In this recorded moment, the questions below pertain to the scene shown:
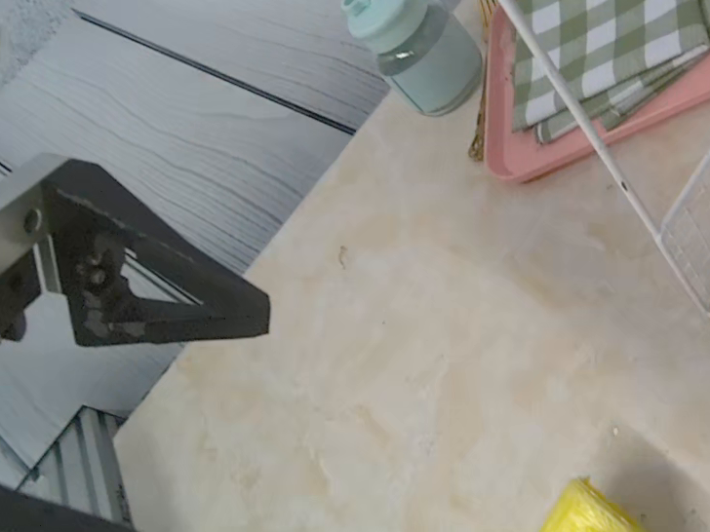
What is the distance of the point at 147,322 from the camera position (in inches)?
10.39

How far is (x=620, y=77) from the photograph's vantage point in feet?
1.370

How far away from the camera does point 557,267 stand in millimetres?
407

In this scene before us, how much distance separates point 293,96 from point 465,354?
0.364 metres

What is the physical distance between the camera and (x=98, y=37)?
0.629m

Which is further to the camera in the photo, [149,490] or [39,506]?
[149,490]

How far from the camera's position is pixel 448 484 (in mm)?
398

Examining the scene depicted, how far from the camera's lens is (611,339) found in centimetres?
35.4

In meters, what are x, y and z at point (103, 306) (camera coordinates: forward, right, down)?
(0.264, -0.080, 0.012)

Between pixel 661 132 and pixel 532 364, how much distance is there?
0.165 m

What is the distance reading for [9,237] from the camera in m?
0.231

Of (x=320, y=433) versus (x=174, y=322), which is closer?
(x=174, y=322)

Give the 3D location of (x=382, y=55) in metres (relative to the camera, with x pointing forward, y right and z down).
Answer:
(0.549, 0.027, -0.160)

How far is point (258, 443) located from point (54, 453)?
28.6 cm

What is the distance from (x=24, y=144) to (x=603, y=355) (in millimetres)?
506

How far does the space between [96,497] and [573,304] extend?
1.511 ft

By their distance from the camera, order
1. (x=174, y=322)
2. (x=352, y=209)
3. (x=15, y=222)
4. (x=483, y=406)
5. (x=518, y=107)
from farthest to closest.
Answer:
(x=352, y=209) → (x=518, y=107) → (x=483, y=406) → (x=174, y=322) → (x=15, y=222)

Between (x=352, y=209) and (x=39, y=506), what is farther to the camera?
(x=352, y=209)

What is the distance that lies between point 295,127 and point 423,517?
0.421 meters

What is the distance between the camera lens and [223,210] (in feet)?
2.360

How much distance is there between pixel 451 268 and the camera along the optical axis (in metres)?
0.481

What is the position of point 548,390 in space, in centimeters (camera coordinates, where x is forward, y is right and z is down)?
(37.2, 11.3, 6.9)

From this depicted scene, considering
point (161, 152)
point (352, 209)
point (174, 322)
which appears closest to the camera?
point (174, 322)
